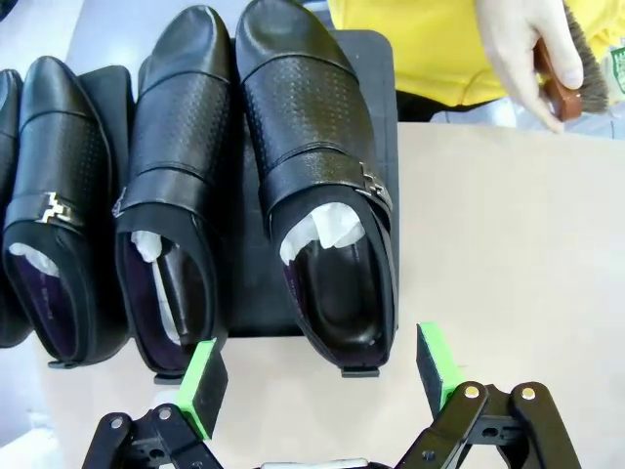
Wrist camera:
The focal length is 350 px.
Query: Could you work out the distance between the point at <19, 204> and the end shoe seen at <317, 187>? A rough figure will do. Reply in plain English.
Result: roughly 217 mm
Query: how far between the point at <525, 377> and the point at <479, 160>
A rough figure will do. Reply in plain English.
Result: Roughly 265 mm in a straight line.
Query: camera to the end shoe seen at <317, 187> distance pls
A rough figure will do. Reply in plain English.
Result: That's 181 mm.
